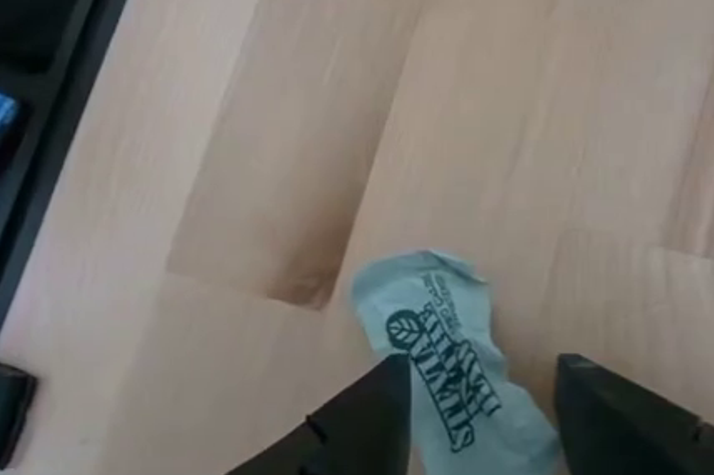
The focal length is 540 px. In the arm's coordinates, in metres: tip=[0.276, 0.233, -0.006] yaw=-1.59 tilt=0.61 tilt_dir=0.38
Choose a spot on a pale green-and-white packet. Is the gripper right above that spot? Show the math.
Pale green-and-white packet: pixel (452, 389)
Spot straight below the gripper: (483, 375)
Error right in the image ≈ -0.007 m
Error up in the image ≈ -0.002 m
Image right, in the arm's axes = (cos(yaw), sin(yaw)) = (cos(-1.59), sin(-1.59)) = (-0.019, -1.000)
Image up, in the arm's axes = (-sin(yaw), cos(yaw)) = (1.000, -0.019)
Move = error right × image right + error up × image up = -0.007 × (-0.019, -1.000) + (-0.002) × (1.000, -0.019) = (-0.002, 0.007) m
Target = tip + move = (0.276, 0.233) + (-0.002, 0.007) = (0.274, 0.240) m
Length of the move = √((-0.002)² + 0.007²) = 0.007 m
Lined up (within 0.02 m)? 0.007 < 0.02, so yes
